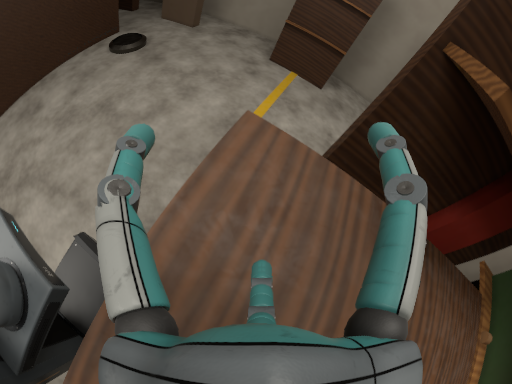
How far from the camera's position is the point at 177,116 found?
1.401 meters

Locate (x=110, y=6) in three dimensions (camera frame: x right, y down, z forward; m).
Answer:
(-1.641, -2.092, 1.307)

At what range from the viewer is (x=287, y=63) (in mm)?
2082

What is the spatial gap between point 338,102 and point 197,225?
7.868 feet

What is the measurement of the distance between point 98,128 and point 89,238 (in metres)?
0.856

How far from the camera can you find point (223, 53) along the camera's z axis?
1943 mm

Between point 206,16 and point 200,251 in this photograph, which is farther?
point 206,16

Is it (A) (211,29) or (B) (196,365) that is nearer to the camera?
(B) (196,365)

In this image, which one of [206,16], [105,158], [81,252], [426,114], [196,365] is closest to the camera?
[196,365]

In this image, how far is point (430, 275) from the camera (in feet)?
1.289

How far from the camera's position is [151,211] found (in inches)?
42.39

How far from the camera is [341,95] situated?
2277mm

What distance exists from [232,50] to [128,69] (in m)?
1.163

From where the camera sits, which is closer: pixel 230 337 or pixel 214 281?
pixel 230 337

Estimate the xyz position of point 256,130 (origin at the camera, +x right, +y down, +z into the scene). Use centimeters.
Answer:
(0.1, -11.9, 39.9)

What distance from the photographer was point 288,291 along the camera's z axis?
0.938 feet

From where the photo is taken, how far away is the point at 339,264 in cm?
33.0

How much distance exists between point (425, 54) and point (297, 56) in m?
1.949

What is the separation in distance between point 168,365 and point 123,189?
0.063 metres

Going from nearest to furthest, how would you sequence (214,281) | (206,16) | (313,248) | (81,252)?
(214,281)
(313,248)
(81,252)
(206,16)

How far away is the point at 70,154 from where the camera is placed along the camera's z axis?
1.022m

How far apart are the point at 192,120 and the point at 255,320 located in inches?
59.53

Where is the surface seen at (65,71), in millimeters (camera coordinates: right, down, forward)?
(-1919, -1214, 1258)
